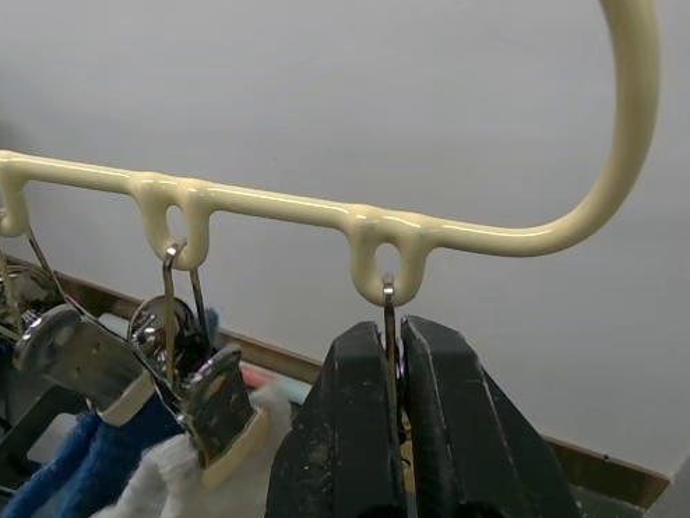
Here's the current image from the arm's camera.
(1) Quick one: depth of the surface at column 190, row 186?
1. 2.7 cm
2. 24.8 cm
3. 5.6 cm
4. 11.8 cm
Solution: 4.
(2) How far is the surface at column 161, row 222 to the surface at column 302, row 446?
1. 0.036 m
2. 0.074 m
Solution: 2.
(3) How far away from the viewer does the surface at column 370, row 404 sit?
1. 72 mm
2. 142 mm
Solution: 1.
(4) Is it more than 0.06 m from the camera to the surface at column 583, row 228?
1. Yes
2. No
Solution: 1.
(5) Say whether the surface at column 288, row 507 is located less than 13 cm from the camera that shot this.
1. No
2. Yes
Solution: 2.
